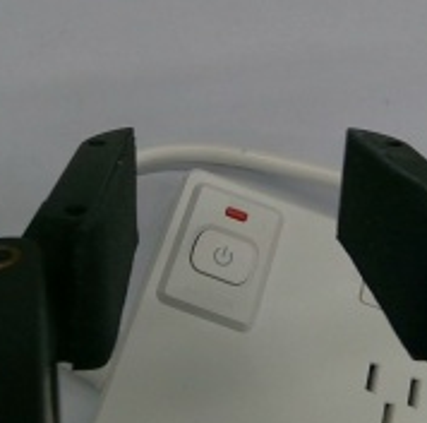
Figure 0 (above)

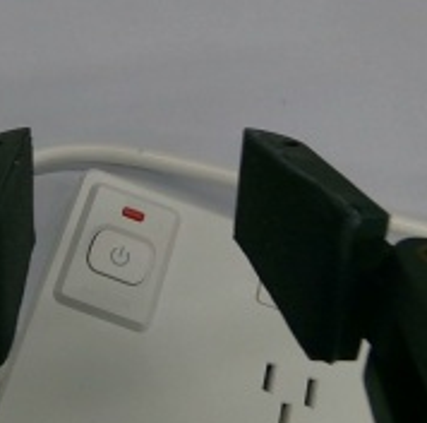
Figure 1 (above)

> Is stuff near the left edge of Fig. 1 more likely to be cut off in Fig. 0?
No.
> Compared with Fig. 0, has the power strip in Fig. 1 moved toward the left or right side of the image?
Left.
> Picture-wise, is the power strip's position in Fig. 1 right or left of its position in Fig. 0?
Left.
